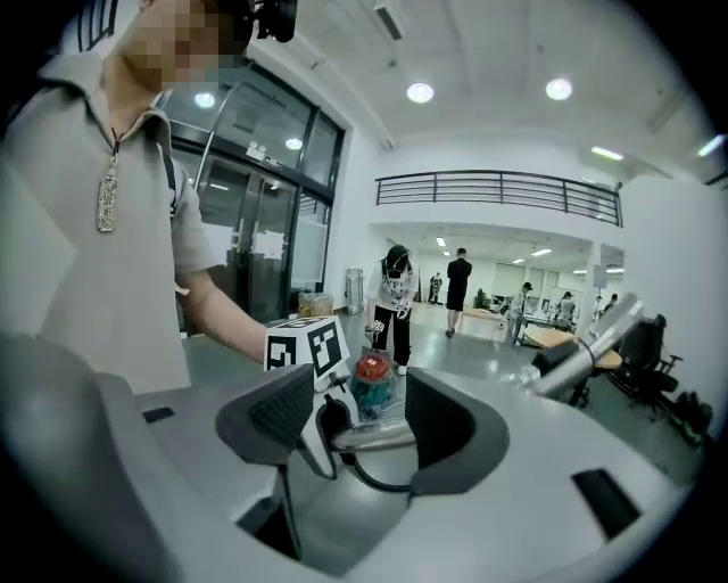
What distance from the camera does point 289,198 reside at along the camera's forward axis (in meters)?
2.91

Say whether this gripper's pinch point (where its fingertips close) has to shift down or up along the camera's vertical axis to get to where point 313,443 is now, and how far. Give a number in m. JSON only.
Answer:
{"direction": "down", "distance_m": 0.130}

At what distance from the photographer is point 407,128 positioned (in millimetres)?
3689

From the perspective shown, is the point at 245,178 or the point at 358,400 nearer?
the point at 358,400

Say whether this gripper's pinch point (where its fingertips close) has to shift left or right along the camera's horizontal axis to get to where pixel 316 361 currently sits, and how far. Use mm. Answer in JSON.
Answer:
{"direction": "left", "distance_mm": 39}

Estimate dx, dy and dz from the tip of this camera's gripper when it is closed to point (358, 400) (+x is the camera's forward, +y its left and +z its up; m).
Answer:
(1.121, -0.003, -0.869)

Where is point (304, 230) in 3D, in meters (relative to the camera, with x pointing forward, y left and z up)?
(3.363, 1.131, 1.120)

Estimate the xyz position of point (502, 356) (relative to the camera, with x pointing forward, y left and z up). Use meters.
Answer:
(2.315, -2.438, -1.228)

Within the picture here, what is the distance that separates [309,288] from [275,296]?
0.90 meters

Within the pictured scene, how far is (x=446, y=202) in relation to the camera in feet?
11.76

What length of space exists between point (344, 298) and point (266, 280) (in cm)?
196.6

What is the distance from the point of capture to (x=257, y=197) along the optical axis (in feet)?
7.84

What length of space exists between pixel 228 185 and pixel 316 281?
2.59 m

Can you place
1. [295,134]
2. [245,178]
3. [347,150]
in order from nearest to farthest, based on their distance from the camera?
[245,178] → [295,134] → [347,150]

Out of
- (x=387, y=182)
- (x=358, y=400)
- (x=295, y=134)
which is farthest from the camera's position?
(x=387, y=182)

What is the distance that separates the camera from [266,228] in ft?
8.71

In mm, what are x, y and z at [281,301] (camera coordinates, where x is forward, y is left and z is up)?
(3172, 1512, -314)

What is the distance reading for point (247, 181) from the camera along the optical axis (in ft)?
7.16

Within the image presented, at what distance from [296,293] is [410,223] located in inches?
128.63

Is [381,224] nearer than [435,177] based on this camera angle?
No

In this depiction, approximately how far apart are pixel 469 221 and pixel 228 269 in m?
4.69

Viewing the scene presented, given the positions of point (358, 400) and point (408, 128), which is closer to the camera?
point (358, 400)

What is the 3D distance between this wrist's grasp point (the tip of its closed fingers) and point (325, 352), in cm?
8.9

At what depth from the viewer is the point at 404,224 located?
4424 millimetres

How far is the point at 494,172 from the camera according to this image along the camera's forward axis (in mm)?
2931

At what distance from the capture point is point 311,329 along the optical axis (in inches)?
6.86

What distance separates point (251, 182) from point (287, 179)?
26.72 inches
